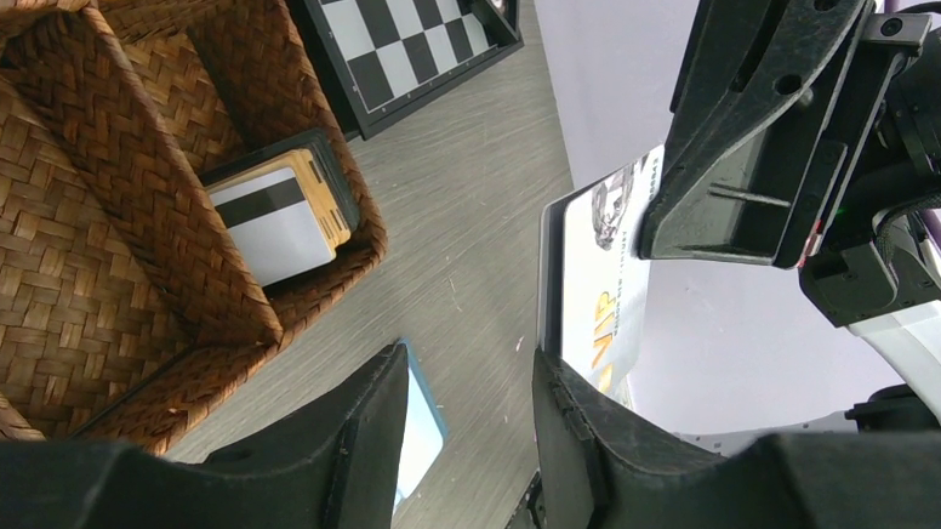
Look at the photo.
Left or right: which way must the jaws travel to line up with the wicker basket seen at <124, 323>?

Left, no doubt.

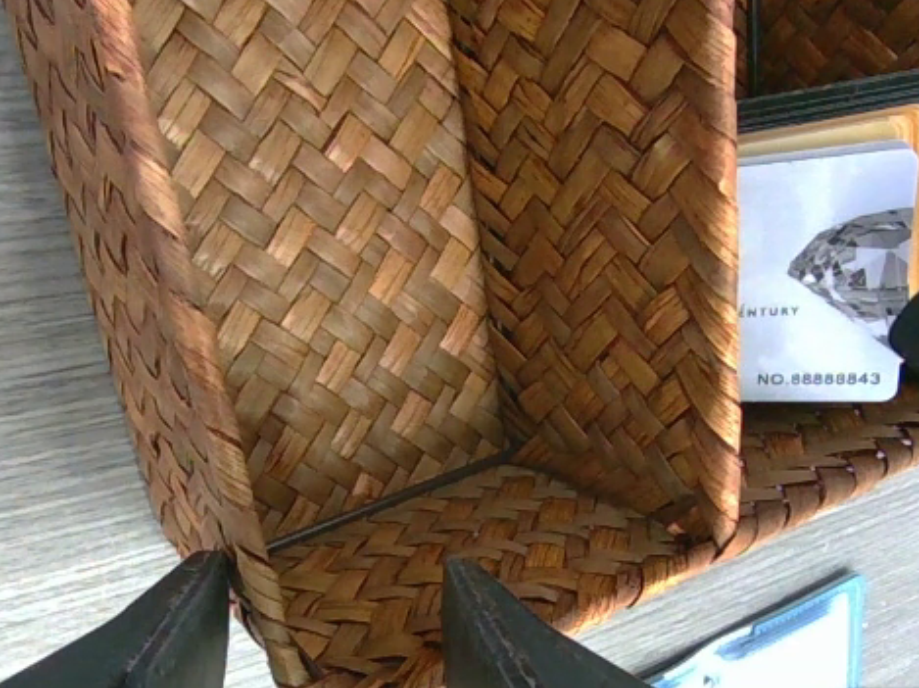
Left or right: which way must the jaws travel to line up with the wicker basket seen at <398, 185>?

Right, no doubt.

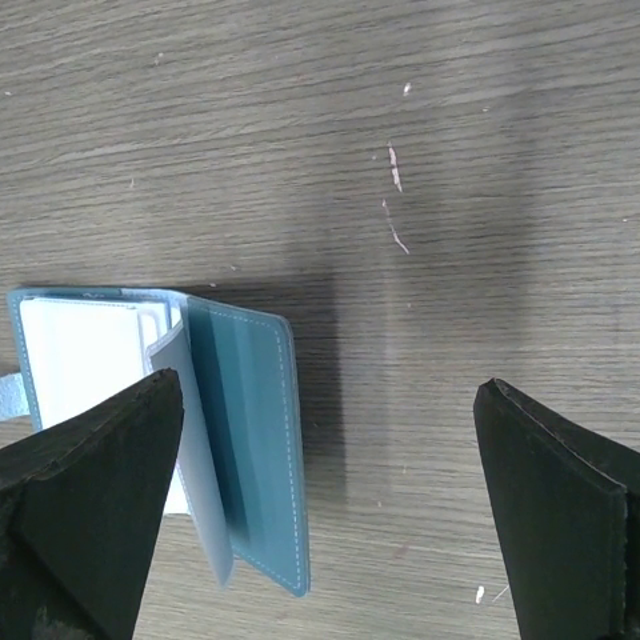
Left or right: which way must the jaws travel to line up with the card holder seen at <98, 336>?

Left, no doubt.

